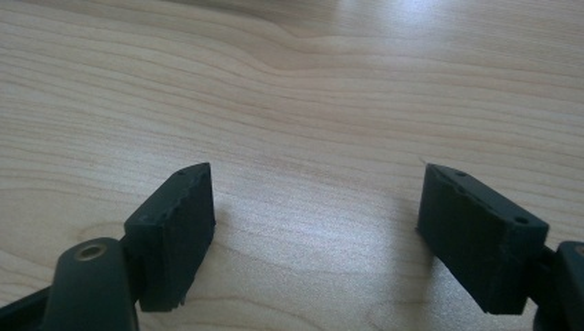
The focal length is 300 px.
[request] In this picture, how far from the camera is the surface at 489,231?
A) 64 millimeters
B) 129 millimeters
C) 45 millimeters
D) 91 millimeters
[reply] A
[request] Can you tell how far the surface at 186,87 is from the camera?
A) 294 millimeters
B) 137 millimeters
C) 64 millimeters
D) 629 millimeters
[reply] B
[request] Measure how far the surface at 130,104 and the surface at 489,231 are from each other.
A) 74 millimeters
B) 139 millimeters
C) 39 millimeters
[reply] B
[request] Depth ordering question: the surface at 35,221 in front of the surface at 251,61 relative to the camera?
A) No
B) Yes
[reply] B
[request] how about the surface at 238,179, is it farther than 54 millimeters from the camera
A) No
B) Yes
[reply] B
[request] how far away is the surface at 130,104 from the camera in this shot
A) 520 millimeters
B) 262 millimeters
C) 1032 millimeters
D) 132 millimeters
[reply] D
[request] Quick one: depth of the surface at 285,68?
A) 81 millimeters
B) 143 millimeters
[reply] B
